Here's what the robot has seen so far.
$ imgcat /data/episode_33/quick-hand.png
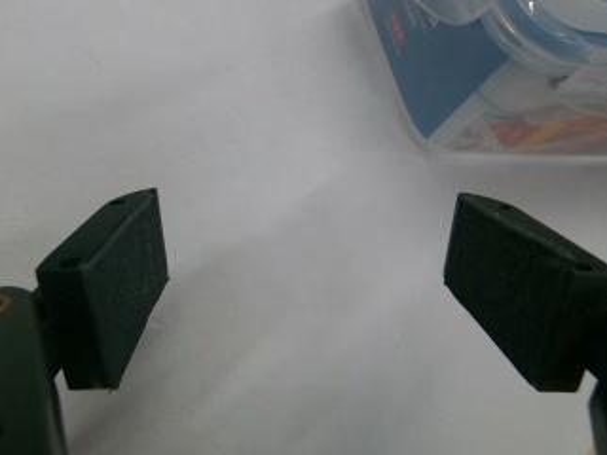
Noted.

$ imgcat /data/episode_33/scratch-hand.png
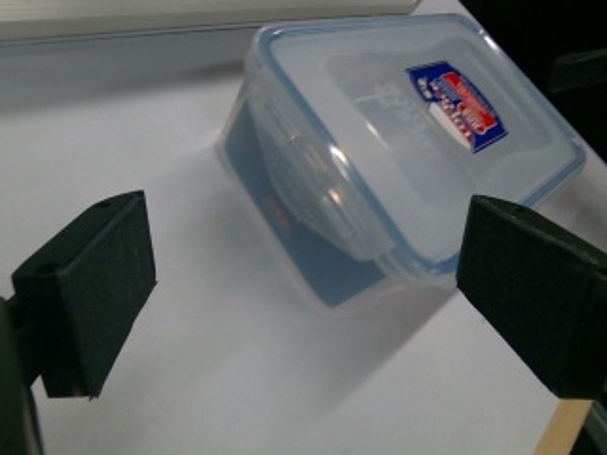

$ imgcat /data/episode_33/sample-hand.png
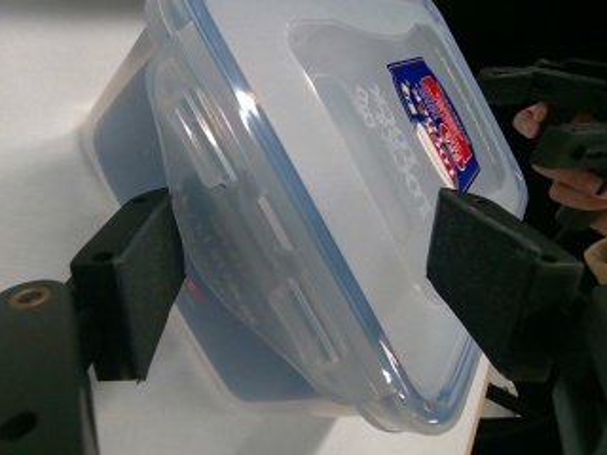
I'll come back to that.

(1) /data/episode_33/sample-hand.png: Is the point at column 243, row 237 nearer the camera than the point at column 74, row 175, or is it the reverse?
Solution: the point at column 243, row 237
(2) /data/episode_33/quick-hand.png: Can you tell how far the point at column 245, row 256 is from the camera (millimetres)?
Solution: about 141 millimetres
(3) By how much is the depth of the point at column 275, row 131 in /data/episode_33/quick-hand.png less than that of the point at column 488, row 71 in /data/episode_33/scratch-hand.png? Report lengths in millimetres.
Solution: 71 millimetres
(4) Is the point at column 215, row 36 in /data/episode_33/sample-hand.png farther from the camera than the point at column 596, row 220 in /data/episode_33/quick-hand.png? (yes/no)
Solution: no
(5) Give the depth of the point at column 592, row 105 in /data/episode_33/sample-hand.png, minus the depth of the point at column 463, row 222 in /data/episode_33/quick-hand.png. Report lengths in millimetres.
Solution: 178 millimetres
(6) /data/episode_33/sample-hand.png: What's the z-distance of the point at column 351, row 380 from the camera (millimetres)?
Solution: about 94 millimetres
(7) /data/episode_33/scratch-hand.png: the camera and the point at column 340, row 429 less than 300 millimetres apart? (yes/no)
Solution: yes
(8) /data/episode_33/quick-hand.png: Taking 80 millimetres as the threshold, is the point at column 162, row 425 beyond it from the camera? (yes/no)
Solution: yes
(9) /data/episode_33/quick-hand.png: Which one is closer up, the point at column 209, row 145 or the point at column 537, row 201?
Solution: the point at column 209, row 145
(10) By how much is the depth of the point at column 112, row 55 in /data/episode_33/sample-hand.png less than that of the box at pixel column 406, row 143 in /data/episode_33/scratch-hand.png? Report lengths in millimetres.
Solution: 29 millimetres
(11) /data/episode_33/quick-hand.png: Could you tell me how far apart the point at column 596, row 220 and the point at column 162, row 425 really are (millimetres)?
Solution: about 225 millimetres
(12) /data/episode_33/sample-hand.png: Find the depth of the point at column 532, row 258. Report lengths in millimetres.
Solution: about 70 millimetres
